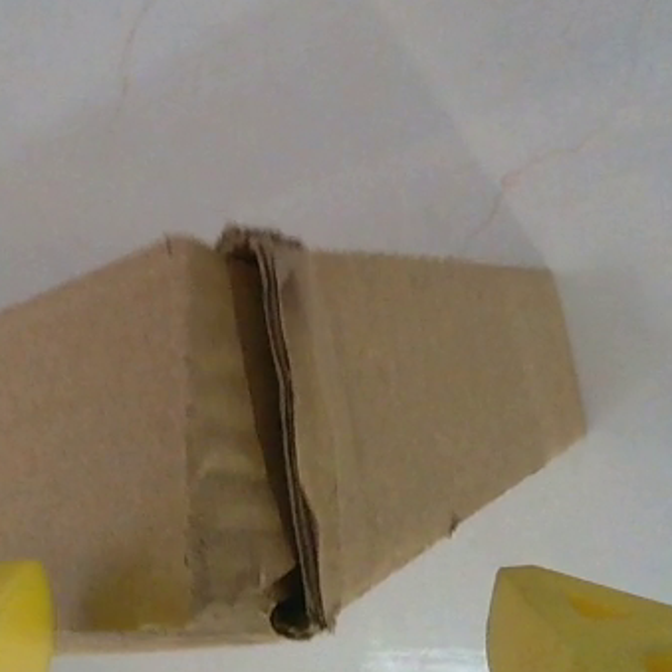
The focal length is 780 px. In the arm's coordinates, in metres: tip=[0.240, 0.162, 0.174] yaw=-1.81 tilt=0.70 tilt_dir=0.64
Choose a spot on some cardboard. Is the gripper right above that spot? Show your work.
Cardboard: pixel (221, 433)
Spot straight below the gripper: (537, 439)
Gap right in the image ~ -0.015 m
Gap up in the image ~ 0.017 m
Image right, in the arm's axes = (cos(yaw), sin(yaw)) = (cos(-1.81), sin(-1.81)) = (-0.237, -0.972)
Image up, in the arm's axes = (-sin(yaw), cos(yaw)) = (0.972, -0.237)
Move = gap right * image right + gap up * image up = -0.015 * (-0.237, -0.972) + 0.017 * (0.972, -0.237) = (0.020, 0.011) m
New position = tip + move = (0.240, 0.162) + (0.020, 0.011) = (0.260, 0.173) m
Distance to move = sqrt(0.020**2 + 0.011**2) = 0.023 m
Lined up (within 0.02 m)? 0.023 >= 0.02, so no
